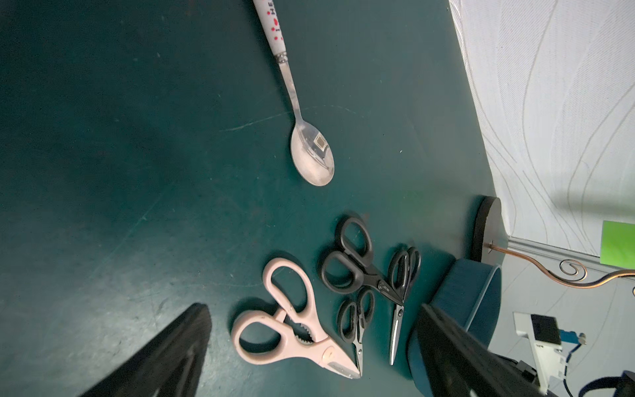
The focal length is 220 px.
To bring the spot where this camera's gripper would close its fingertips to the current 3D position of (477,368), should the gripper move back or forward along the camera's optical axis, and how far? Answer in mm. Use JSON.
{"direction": "back", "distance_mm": 32}

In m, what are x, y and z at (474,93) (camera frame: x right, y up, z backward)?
(0.291, 0.168, -0.403)

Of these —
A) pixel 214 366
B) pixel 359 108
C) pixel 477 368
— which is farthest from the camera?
pixel 359 108

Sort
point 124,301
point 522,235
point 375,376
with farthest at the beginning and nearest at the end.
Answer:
point 522,235 → point 375,376 → point 124,301

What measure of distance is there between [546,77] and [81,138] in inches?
21.13

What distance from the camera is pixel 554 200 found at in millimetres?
528

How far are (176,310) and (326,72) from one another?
0.199 meters

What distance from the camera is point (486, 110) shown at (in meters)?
0.420

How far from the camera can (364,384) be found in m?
0.293

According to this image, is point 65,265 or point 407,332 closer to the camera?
point 65,265

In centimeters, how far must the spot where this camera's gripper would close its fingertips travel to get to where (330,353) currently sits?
16.9

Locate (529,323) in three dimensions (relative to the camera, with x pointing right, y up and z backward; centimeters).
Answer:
(29.1, -16.6, -30.1)

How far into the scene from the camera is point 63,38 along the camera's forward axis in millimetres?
99

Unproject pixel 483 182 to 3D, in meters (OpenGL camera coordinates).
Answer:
(0.368, 0.022, -0.485)

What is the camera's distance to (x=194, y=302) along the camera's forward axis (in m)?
0.149

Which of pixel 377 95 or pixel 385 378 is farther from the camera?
pixel 385 378

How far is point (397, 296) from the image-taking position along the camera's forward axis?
0.297 m

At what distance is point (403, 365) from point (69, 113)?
18.48 inches

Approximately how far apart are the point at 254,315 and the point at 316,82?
0.588ft

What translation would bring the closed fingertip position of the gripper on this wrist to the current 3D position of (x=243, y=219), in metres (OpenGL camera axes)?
(-0.052, 0.032, -0.067)

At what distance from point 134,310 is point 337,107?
20.0 cm

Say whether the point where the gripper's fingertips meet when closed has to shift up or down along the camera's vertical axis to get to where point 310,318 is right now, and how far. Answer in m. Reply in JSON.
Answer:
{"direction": "down", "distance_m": 0.059}

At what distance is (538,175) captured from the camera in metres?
0.490

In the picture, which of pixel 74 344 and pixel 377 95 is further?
pixel 377 95

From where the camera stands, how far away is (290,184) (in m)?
0.183

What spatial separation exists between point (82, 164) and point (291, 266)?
14.2cm

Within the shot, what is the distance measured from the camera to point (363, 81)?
0.218 metres
